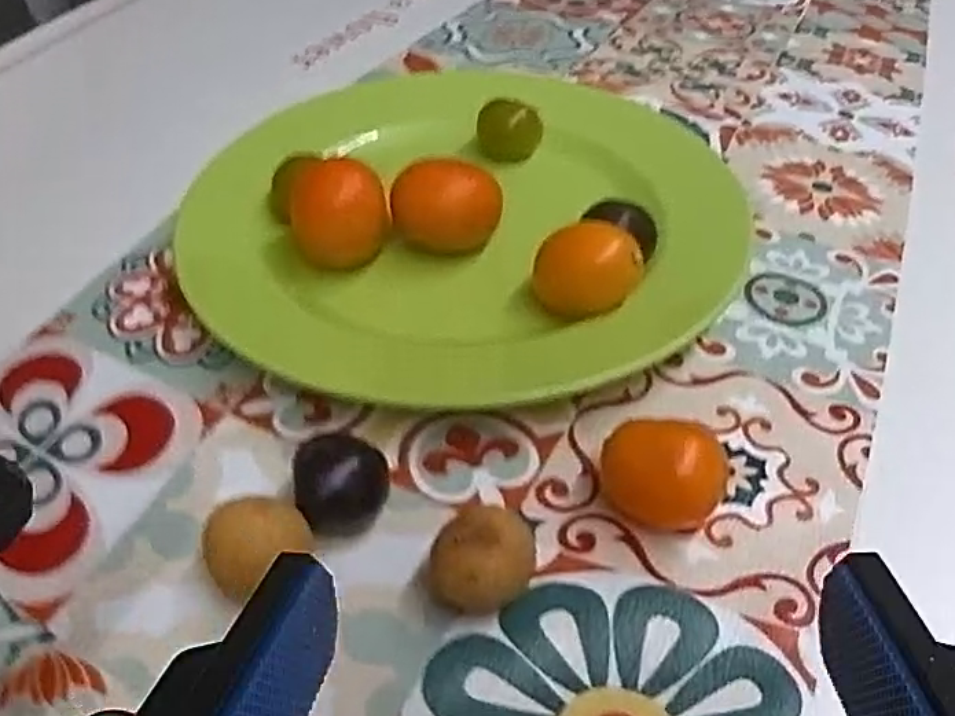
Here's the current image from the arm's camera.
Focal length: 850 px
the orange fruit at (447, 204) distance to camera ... 29.5 centimetres
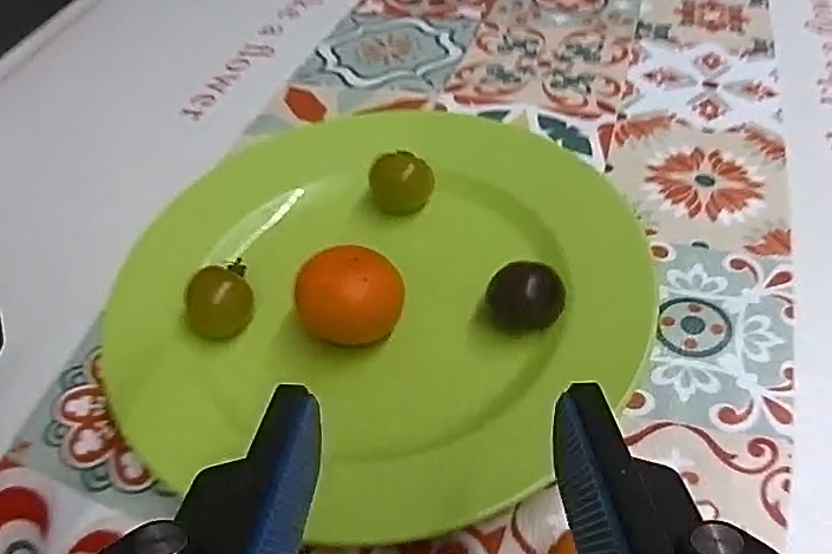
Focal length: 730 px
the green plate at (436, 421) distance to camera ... 24.7 centimetres
